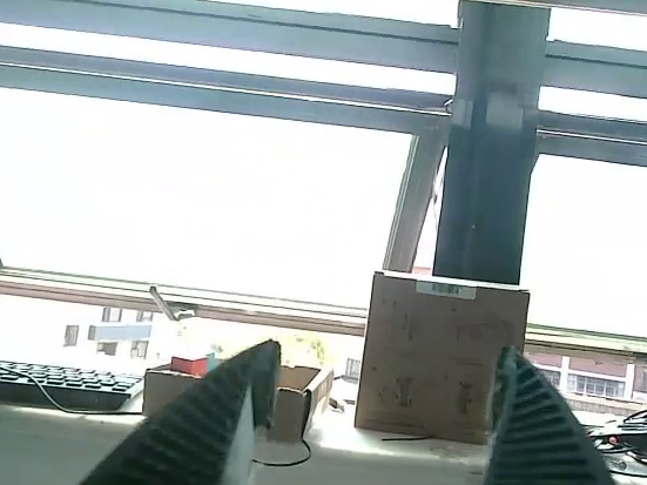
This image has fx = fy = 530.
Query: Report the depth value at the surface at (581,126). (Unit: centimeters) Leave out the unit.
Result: 79.6
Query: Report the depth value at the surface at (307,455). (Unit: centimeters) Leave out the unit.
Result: 57.3
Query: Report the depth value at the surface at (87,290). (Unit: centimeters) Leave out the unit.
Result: 102.7
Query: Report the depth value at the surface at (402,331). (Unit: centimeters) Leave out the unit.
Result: 59.7
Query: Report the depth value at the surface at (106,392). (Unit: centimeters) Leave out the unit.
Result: 64.4
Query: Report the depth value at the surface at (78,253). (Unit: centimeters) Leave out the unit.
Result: 106.9
